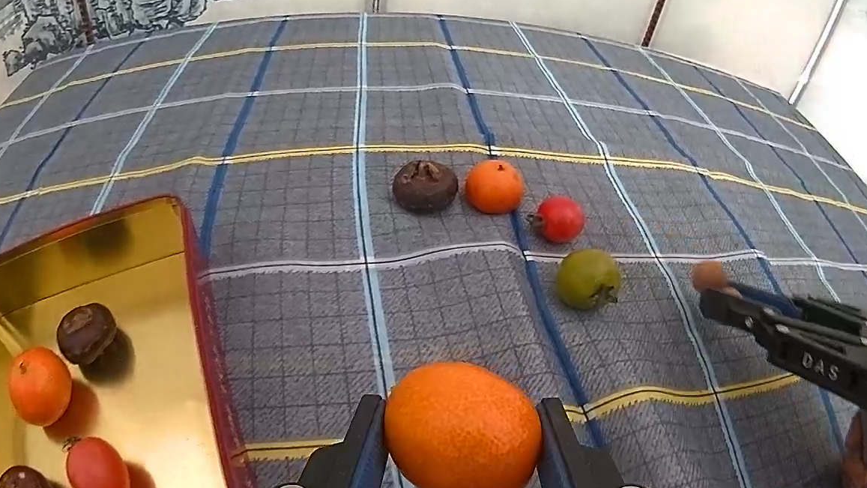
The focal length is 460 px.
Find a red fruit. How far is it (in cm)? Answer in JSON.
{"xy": [559, 219], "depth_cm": 28.6}
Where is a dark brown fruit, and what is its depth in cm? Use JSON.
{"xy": [426, 185], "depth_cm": 28.8}
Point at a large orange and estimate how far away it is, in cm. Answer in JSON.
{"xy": [463, 432], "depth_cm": 9.6}
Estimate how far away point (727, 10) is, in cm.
66.8
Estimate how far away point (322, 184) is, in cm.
30.6
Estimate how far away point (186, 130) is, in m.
0.328
